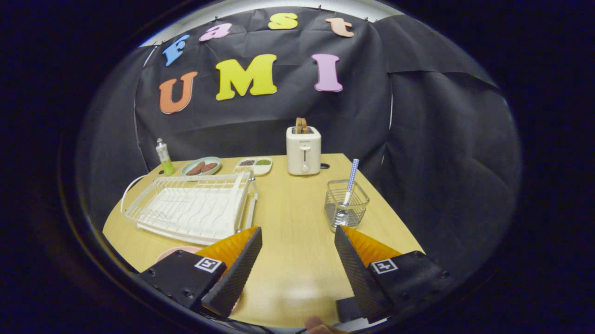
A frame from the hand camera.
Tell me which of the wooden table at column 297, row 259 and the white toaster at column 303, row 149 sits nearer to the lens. I'd say the wooden table.
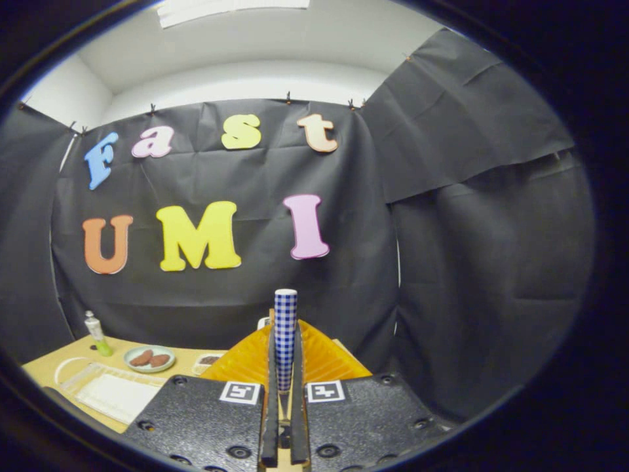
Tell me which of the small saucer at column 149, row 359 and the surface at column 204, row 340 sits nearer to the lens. I'd say the small saucer at column 149, row 359.
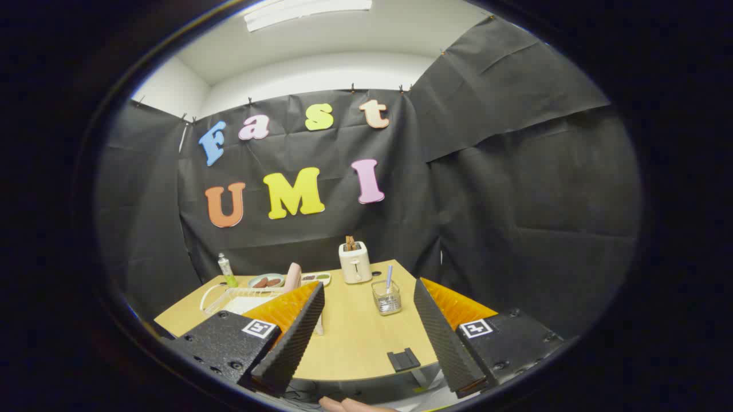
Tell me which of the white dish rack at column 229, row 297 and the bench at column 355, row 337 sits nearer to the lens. I'd say the bench.
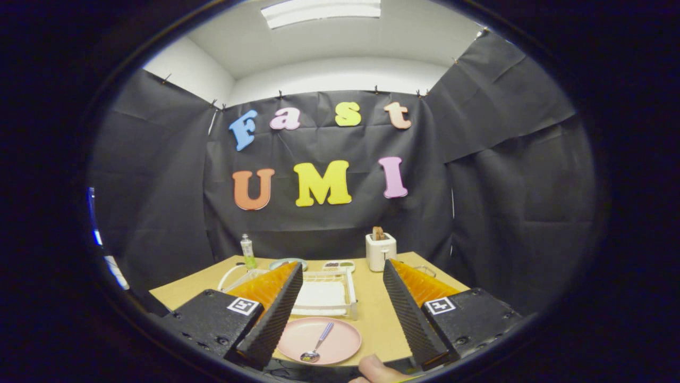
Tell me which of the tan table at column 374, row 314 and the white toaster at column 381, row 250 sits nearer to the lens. I'd say the tan table.
